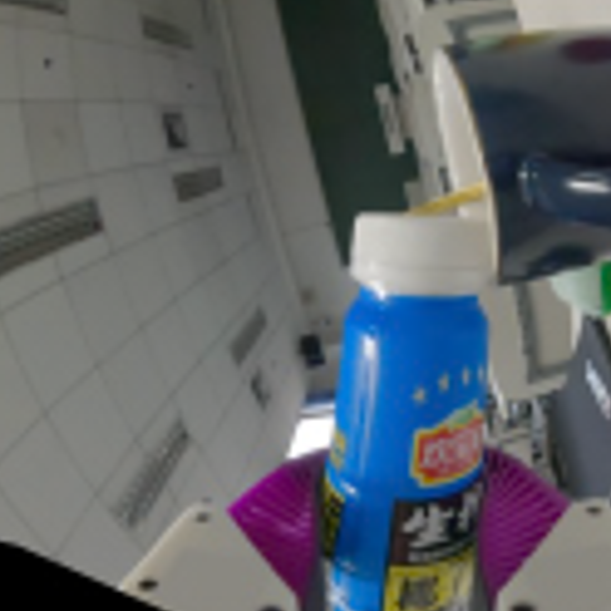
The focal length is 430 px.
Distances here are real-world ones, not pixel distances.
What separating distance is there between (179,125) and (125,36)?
1227mm

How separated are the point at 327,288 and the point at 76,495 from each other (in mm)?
4574

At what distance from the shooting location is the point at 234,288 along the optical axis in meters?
4.881

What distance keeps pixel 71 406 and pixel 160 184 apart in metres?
2.258

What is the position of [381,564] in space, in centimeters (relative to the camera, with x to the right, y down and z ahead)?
(1.8, 7.7, 10.9)

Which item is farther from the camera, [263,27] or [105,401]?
[263,27]

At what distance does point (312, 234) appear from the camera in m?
5.903

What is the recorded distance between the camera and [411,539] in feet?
0.348

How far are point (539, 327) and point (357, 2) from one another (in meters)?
5.431

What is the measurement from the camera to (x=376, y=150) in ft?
17.051

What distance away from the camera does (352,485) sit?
11.0cm

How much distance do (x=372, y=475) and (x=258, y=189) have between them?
19.792 feet

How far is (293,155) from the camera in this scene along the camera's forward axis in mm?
5610

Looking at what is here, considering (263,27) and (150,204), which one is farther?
(263,27)

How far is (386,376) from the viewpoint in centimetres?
10.1

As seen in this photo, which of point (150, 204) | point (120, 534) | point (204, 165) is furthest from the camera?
point (204, 165)

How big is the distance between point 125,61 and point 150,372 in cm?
278.2

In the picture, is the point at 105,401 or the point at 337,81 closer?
the point at 105,401

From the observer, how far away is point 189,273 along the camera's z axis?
4.059 m

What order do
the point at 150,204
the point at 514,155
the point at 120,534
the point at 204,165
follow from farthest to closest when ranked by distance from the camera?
1. the point at 204,165
2. the point at 150,204
3. the point at 120,534
4. the point at 514,155

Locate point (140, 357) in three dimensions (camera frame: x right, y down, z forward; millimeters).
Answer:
(-1284, 400, 3128)

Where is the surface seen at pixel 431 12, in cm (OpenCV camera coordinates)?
(25.1, -66.5, 78.3)

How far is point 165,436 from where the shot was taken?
3.139 metres
